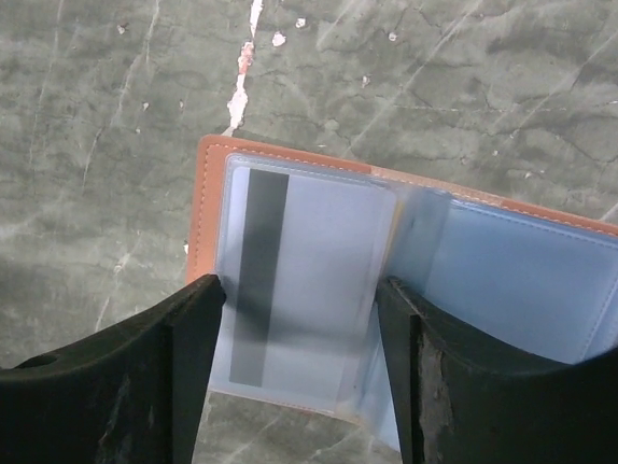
whats closer to the camera the surface at (151, 281) or the surface at (277, 166) surface at (277, 166)
whats closer to the camera the surface at (441, 437) or the surface at (103, 295) surface at (441, 437)
whats closer to the camera the surface at (524, 53) or the surface at (233, 327) surface at (524, 53)
Is the surface at (288, 431) less than 40 cm from the camera? yes
If you measured straight from the surface at (524, 53) to the surface at (277, 166) with a ruler, what would you get? Report lengths in cm. Digits only. 8.3
I want to know how far the surface at (151, 281) is from the surface at (103, 295). Report lengths in cm. Digits only. 2.4
